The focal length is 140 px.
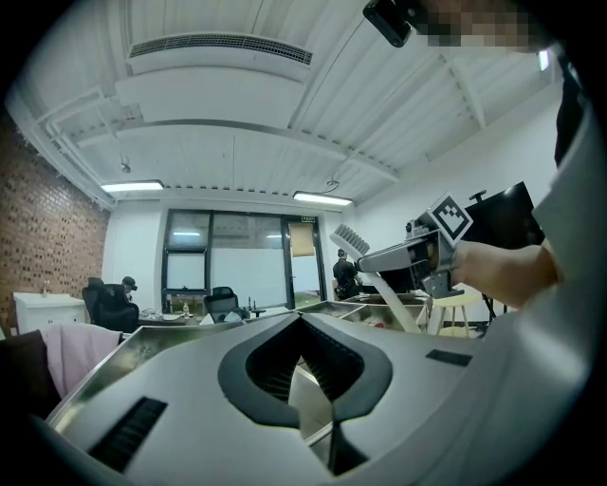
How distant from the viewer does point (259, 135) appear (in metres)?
1.439

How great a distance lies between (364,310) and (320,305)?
8.86 inches

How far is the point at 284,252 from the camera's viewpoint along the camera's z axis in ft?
10.873

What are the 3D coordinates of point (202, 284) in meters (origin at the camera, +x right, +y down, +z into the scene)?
(-1.969, 0.825, 2.421)

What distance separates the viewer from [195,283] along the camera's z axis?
2375mm

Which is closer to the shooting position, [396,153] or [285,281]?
[396,153]

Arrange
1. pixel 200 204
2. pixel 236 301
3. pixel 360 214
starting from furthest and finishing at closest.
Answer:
1. pixel 360 214
2. pixel 200 204
3. pixel 236 301

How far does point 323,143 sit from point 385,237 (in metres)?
2.348

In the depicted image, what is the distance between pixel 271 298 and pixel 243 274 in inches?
30.90

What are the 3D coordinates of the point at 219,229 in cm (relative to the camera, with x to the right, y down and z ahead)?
(-178.8, -28.3, 282.0)

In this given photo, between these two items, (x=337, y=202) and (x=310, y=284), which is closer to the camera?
(x=337, y=202)

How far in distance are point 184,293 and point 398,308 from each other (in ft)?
10.839

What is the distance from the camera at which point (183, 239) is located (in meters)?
2.445

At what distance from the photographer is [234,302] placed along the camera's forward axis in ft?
6.167

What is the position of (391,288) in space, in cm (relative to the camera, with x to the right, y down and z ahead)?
(14.6, 7.6, 20.9)

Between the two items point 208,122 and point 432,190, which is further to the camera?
point 432,190

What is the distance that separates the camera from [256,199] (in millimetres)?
2963

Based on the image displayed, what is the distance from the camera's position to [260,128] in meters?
1.385

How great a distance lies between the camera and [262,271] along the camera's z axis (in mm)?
2992

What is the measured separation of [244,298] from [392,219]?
354.6 centimetres

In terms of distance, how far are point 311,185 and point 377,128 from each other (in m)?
1.760

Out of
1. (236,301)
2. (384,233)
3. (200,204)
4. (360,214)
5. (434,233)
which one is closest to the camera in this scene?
(434,233)

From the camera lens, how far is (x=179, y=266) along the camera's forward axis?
231.1 cm
